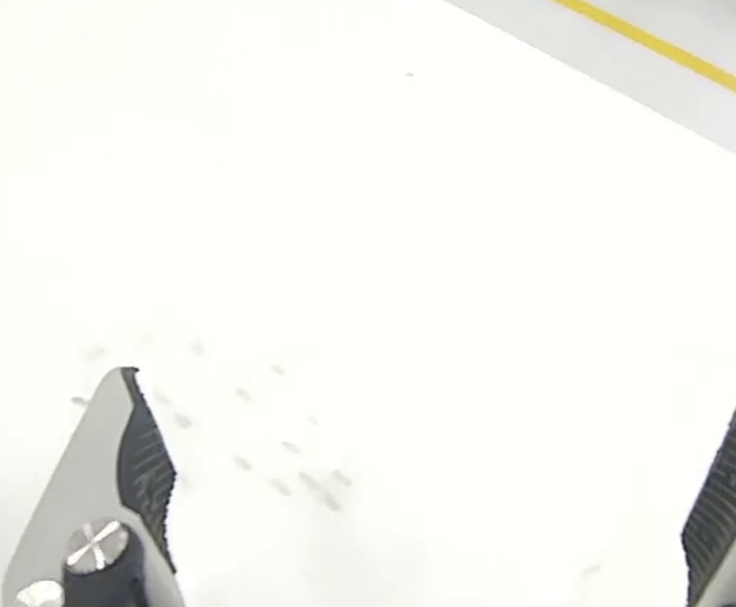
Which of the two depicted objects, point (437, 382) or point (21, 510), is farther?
point (437, 382)

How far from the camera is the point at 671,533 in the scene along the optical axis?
225mm

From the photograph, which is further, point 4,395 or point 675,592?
point 4,395

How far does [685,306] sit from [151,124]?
29.7 centimetres

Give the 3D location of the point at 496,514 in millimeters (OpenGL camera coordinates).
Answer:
(49, -78, -228)

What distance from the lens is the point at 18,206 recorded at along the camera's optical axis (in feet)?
1.014

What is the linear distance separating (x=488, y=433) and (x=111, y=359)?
0.519 ft

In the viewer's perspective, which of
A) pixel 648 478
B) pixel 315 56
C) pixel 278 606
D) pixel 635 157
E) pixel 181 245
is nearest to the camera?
pixel 278 606

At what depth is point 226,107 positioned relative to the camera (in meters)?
0.362

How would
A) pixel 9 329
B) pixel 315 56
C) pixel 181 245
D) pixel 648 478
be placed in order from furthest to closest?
pixel 315 56 > pixel 181 245 > pixel 9 329 > pixel 648 478

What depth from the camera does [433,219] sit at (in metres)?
0.318

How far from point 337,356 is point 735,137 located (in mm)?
1774

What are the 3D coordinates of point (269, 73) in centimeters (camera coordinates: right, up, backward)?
(-5.8, 14.1, -38.2)

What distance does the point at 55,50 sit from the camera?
1.261 feet

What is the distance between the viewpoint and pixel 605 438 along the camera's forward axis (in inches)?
9.79

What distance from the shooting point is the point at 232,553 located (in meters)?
0.216

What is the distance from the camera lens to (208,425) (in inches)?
9.61

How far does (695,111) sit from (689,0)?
0.678 metres

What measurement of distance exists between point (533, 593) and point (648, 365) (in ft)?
0.385

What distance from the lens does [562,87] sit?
396 millimetres

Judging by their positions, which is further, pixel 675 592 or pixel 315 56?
pixel 315 56

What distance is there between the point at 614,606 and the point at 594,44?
197.3cm

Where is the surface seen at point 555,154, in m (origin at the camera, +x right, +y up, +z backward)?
(0.109, 0.088, -0.355)
